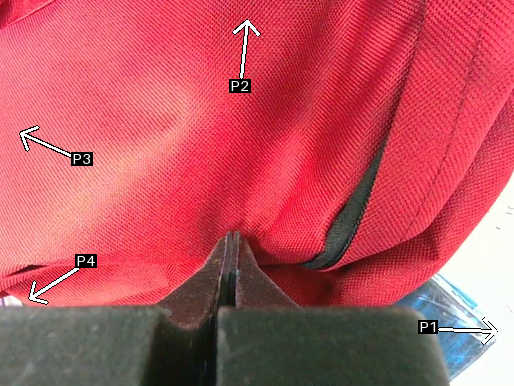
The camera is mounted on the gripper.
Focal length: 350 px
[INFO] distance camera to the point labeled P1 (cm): 14.0
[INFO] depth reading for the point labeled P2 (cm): 12.4
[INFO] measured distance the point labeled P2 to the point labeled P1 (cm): 15.3
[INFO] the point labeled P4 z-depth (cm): 16.8
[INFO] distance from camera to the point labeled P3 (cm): 15.0
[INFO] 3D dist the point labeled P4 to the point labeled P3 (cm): 8.1
